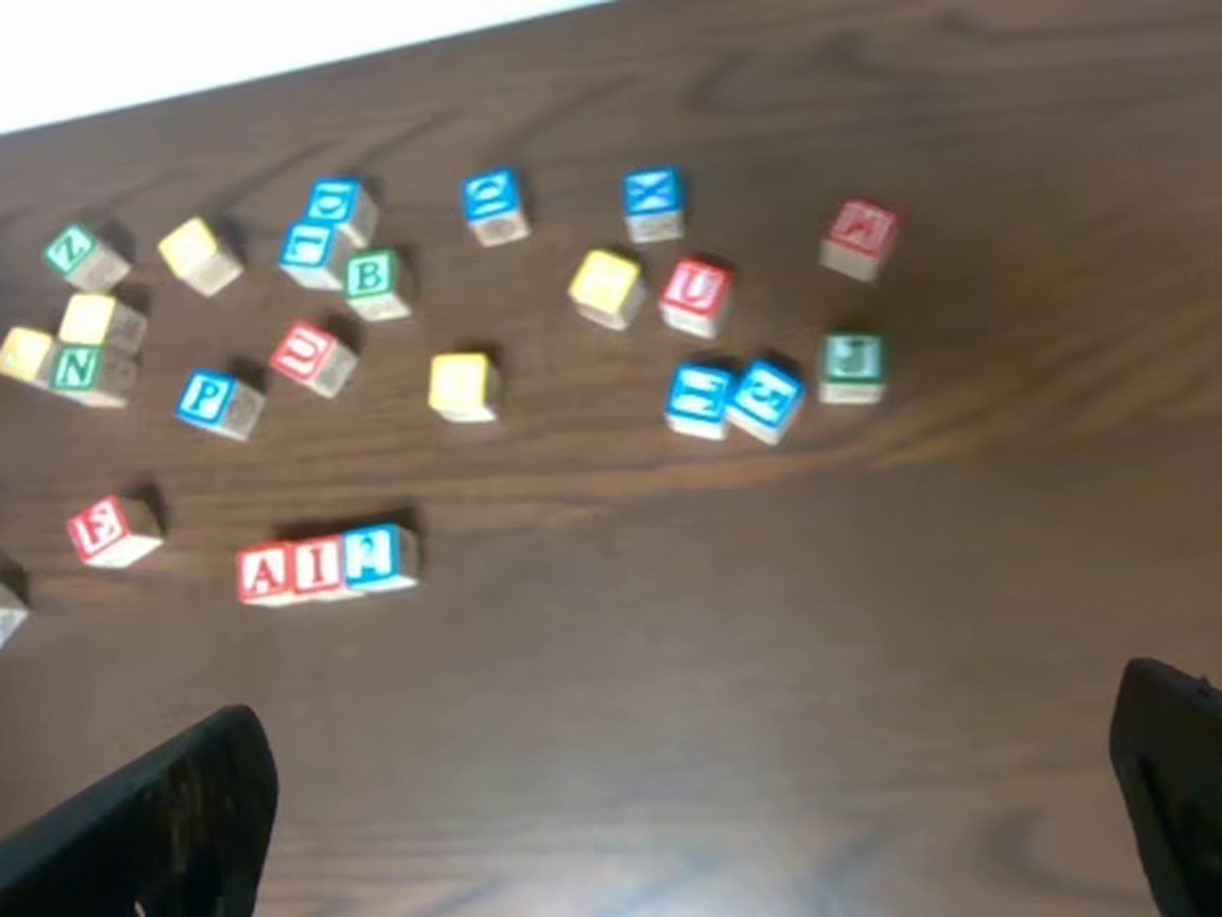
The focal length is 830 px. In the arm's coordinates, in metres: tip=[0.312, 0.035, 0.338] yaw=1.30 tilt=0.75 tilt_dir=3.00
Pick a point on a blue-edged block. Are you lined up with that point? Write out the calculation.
Blue-edged block: at (701, 385)
Spot straight below the gripper: (744, 728)
Error right in the picture ≈ -0.019 m
Error up in the picture ≈ 0.176 m
Picture right, in the arm's axes = (cos(yaw), sin(yaw)) = (cos(1.30), sin(1.30)) = (0.267, 0.964)
Picture up, in the arm's axes = (-sin(yaw), cos(yaw)) = (-0.964, 0.267)
Move = error right × picture right + error up × picture up = -0.019 × (0.267, 0.964) + 0.176 × (-0.964, 0.267) = (-0.175, 0.029) m
Goal = tip + move = (0.312, 0.035) + (-0.175, 0.029) = (0.137, 0.064) m
Length of the move = √((-0.175)² + 0.029²) = 0.177 m
Lined up (within 0.02 m)? 0.177 ≥ 0.02, so no
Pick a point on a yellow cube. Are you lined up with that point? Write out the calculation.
Yellow cube: at (609, 289)
Spot straight below the gripper: (744, 728)
Error right in the picture ≈ -0.071 m
Error up in the picture ≈ 0.236 m
Picture right, in the arm's axes = (cos(yaw), sin(yaw)) = (cos(1.30), sin(1.30)) = (0.267, 0.964)
Picture up, in the arm's axes = (-sin(yaw), cos(yaw)) = (-0.964, 0.267)
Move = error right × picture right + error up × picture up = -0.071 × (0.267, 0.964) + 0.236 × (-0.964, 0.267) = (-0.246, -0.005) m
Goal = tip + move = (0.312, 0.035) + (-0.246, -0.005) = (0.066, 0.030) m
Length of the move = √((-0.246)² + (-0.005)²) = 0.246 m
Lined up (within 0.02 m)? 0.246 ≥ 0.02, so no
